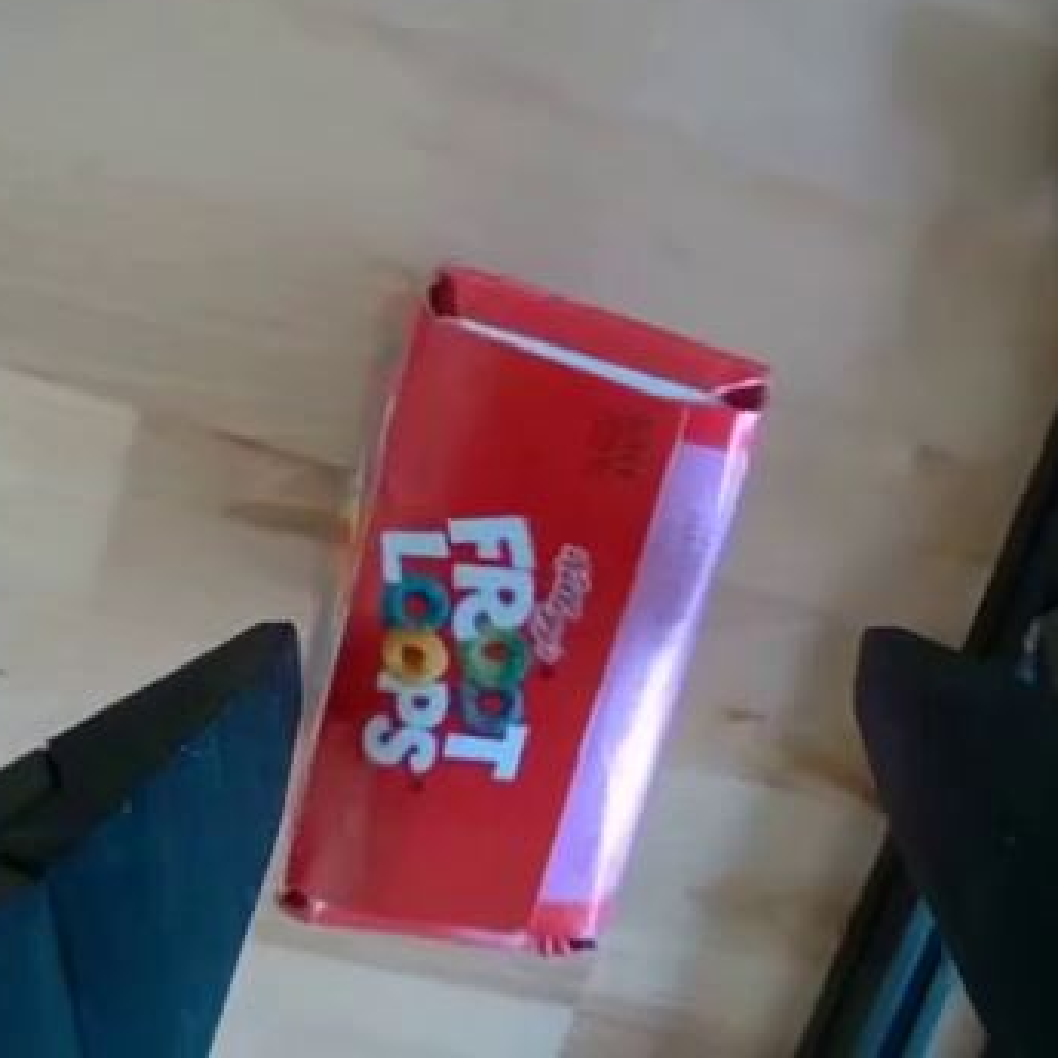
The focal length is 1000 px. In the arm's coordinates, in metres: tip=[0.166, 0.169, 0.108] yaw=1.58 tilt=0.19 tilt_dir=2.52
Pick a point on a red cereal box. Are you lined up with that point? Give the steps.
Red cereal box: at (550, 476)
Going straight down, the gripper lands at: (591, 668)
Error right in the image: about -0.005 m
Error up in the image: about 0.021 m
Image right, in the arm's axes = (cos(yaw), sin(yaw)) = (cos(1.58), sin(1.58)) = (-0.009, 1.000)
Image up, in the arm's axes = (-sin(yaw), cos(yaw)) = (-1.000, -0.009)
Move = error right * image right + error up * image up = -0.005 * (-0.009, 1.000) + 0.021 * (-1.000, -0.009) = (-0.021, -0.005) m
New position = tip + move = (0.166, 0.169) + (-0.021, -0.005) = (0.145, 0.164) m
Length of the move = sqrt((-0.021)^2 + (-0.005)^2) = 0.022 m
Lined up (within 0.02 m)? 0.022 >= 0.02, so no
